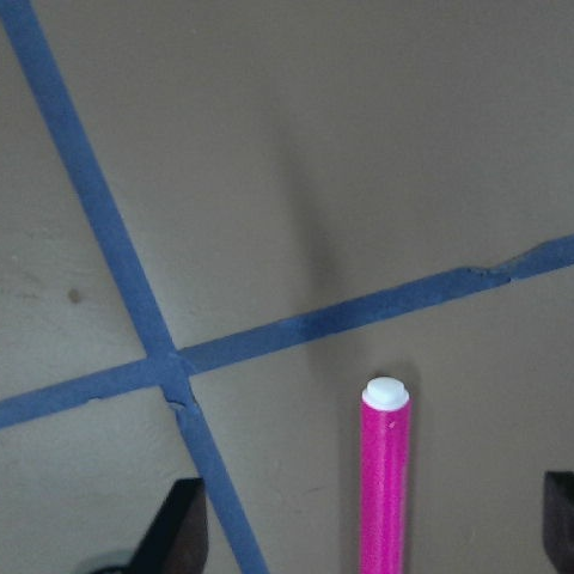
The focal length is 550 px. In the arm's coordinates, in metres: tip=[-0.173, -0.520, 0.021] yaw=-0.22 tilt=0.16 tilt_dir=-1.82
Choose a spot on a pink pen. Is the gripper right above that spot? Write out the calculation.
Pink pen: at (384, 397)
Where the gripper would land: (367, 444)
Gap right in the picture: about 0.005 m
Gap up in the picture: about 0.018 m
Picture right, in the arm's axes = (cos(yaw), sin(yaw)) = (cos(-0.22), sin(-0.22)) = (0.976, -0.218)
Picture up, in the arm's axes = (-sin(yaw), cos(yaw)) = (0.218, 0.976)
Move = gap right * picture right + gap up * picture up = 0.005 * (0.976, -0.218) + 0.018 * (0.218, 0.976) = (0.009, 0.016) m
New position = tip + move = (-0.173, -0.520) + (0.009, 0.016) = (-0.164, -0.504) m
Length of the move = sqrt(0.009^2 + 0.016^2) = 0.018 m
Lined up (within 0.02 m)? 0.018 < 0.02, so yes
